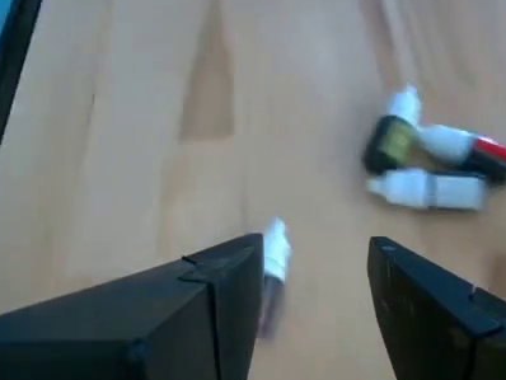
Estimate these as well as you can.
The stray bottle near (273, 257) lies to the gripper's left.
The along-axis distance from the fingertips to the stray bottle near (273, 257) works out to 55 mm.
